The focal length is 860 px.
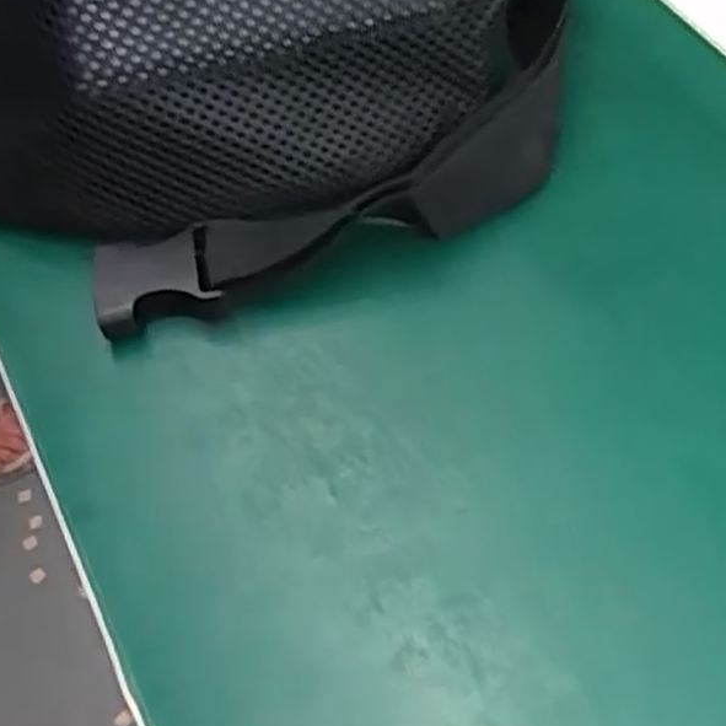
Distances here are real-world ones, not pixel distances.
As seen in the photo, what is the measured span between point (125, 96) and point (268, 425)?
112 millimetres

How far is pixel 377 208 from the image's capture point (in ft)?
0.94

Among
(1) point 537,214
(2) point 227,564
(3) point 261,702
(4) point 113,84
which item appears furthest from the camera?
(1) point 537,214

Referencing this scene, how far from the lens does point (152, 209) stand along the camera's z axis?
307 mm

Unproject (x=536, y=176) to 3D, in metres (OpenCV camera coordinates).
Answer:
(0.064, -0.068, 0.315)

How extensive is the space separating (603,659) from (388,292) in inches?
5.50

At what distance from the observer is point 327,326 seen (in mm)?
292

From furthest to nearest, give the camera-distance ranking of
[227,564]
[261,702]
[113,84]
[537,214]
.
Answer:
1. [537,214]
2. [113,84]
3. [227,564]
4. [261,702]

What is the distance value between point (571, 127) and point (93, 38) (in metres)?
0.16

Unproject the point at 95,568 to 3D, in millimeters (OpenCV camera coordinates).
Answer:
(-75, 58, 248)

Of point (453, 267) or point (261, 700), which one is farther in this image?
point (453, 267)

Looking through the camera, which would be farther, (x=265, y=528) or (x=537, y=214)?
(x=537, y=214)

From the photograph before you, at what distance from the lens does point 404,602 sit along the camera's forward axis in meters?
0.23

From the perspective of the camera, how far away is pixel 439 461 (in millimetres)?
259

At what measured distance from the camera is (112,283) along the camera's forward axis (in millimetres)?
295

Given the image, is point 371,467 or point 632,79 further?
point 632,79

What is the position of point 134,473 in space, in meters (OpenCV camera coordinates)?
(-0.067, 0.033, 0.263)

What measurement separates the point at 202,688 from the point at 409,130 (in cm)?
19.7

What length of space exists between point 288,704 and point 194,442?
8.5 centimetres

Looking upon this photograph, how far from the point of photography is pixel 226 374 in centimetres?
28.4

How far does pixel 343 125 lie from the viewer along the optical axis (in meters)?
0.30

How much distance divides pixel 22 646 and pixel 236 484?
0.81 metres

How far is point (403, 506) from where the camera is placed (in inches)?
9.90
